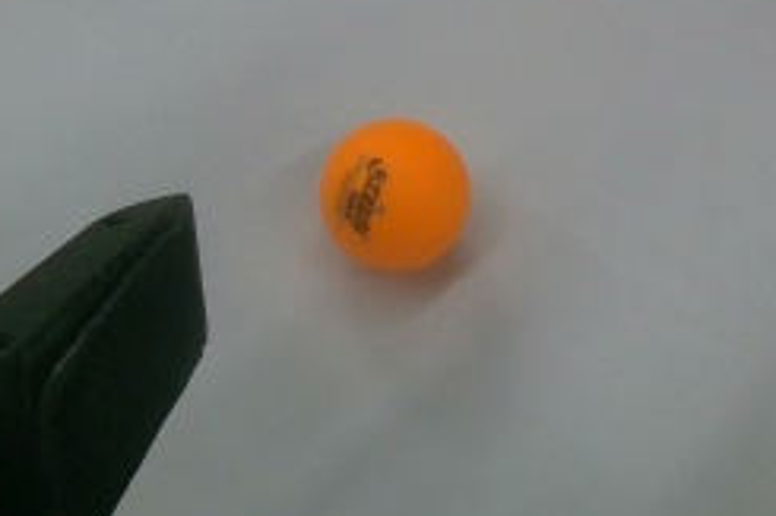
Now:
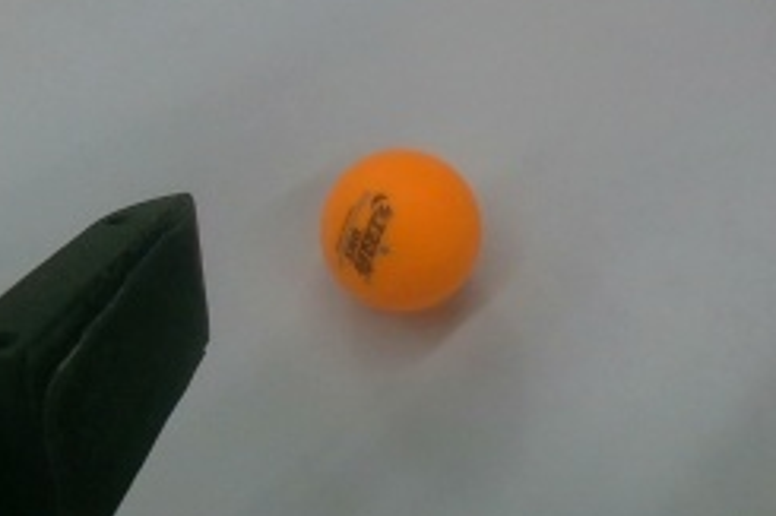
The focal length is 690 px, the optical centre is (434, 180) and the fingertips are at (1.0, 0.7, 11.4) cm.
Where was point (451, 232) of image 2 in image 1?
[442, 198]
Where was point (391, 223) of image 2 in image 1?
[386, 186]
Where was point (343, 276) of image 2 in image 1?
[341, 236]
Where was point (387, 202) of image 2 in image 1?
[382, 166]
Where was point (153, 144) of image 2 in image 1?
[156, 121]
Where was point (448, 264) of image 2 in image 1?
[440, 227]
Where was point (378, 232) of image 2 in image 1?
[374, 194]
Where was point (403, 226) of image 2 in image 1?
[397, 190]
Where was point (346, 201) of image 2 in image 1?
[344, 165]
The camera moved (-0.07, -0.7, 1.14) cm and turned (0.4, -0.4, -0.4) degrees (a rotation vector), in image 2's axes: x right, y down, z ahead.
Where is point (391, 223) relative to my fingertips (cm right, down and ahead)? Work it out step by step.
Same point in image 1: (386, 186)
Lens distortion: small
Without the rotation = (386, 186) rotated by (-0.4, 0.4, 0.4) degrees = (391, 190)
Shift in y = 190 − 223 = -33 px
Pixels from centre = 190 − 180 = 10 px
Depth = (focal length × move down − pixels from centre × move ahead) / shift = (690 × (-0.7) − 10 × 1.14) / (-33) = (-483 − 11.4) / (-33) = -494.4 / (-33) = 15.0 cm
Right of the camera = (x − centre x) × depth / focal length = (391 − 434) × 15.0 / 690 = -0.9 cm
Down from the camera = (y − centre y) × depth / focal length = (223 − 180) × 15.0 / 690 = 0.9 cm
Offset = (right, down, depth) − fingertips = (-0.9, 0.9, 15.0) − (1.0, 0.7, 11.4) = (-1.9, 0.2, 3.6) cm
Between the fingers? no
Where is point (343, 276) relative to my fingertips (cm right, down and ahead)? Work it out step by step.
Same point in image 1: (341, 236)
Lens distortion: small
Without the rotation = (341, 236) rotated by (-0.4, 0.4, 0.4) degrees = (345, 240)
Shift in y = 240 − 276 = -36 px
Pixels from centre = 240 − 180 = 60 px
Depth = (focal length × move down − pixels from centre × move ahead) / shift = (690 × (-0.7) − 60 × 1.14) / (-36) = (-483 − 68.4) / (-36) = -551.4 / (-36) = 15.3 cm
Right of the camera = (x − centre x) × depth / focal length = (343 − 434) × 15.3 / 690 = -2.0 cm
Down from the camera = (y − centre y) × depth / focal length = (276 − 180) × 15.3 / 690 = 2.1 cm
Offset = (right, down, depth) − fingertips = (-2.0, 2.1, 15.3) − (1.0, 0.7, 11.4) = (-3.0, 1.4, 3.9) cm
Between the fingers? no
